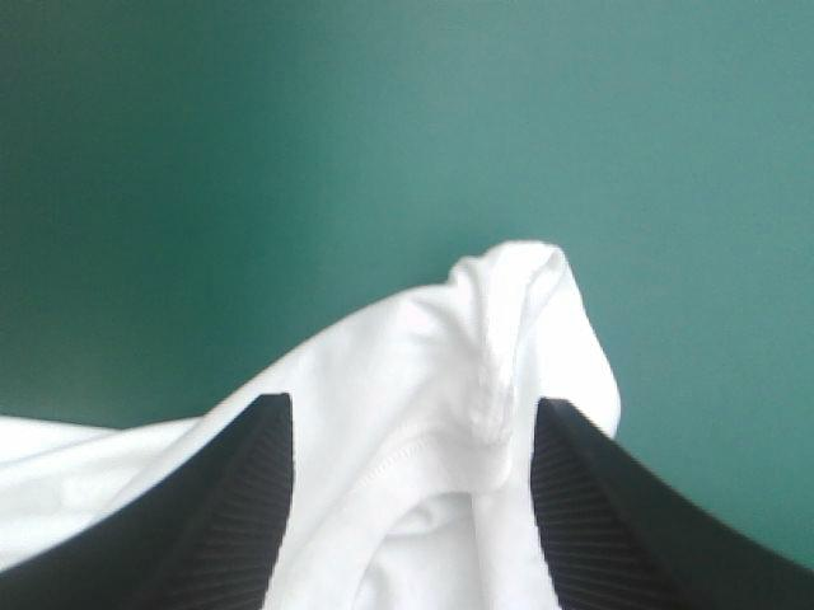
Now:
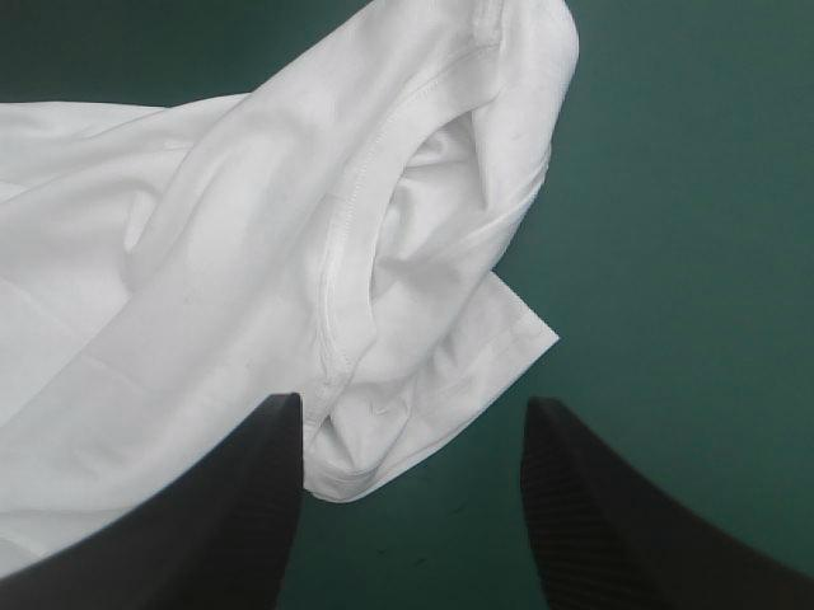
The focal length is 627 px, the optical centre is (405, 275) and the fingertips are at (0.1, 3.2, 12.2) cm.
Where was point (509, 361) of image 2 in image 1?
out of view
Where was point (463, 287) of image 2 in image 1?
out of view
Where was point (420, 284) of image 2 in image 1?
out of view
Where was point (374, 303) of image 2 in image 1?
out of view
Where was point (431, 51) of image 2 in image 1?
[413, 407]
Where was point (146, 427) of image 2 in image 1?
out of view
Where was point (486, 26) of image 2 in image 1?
[489, 425]
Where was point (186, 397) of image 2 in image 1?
out of view
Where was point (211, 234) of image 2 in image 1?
out of view
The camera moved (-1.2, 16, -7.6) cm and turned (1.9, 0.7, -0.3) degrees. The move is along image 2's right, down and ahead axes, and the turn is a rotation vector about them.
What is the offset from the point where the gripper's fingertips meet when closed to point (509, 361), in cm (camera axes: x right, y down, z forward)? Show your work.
Same point in image 1: out of view, so can't triangulate
Estimated depth ≈ 30.5 cm
Right of the camera = (x - centre x) · depth / focal length = (509 - 405) · 30.5 / 627 = 5.1 cm
Down from the camera = (y - centre y) · depth / focal length = (361 - 275) · 30.5 / 627 = 4.2 cm
From the fingertips = (right, down, depth) - fingertips = (5.1, 4.2, 30.5) - (0.1, 3.2, 12.2) = (5.0, 1.0, 18.3) cm
Would closing now pinch that exact spot? no
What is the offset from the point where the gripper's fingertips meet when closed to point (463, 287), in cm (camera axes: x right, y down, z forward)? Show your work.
Same point in image 1: out of view, so can't triangulate
Estimated depth ≈ 29.2 cm
Right of the camera = (x - centre x) · depth / focal length = (463 - 405) · 29.2 / 627 = 2.7 cm
Down from the camera = (y - centre y) · depth / focal length = (287 - 275) · 29.2 / 627 = 0.6 cm
From the fingertips = (right, down, depth) - fingertips = (2.7, 0.6, 29.2) - (0.1, 3.2, 12.2) = (2.6, -2.6, 17.0) cm
Would closing now pinch that exact spot? no
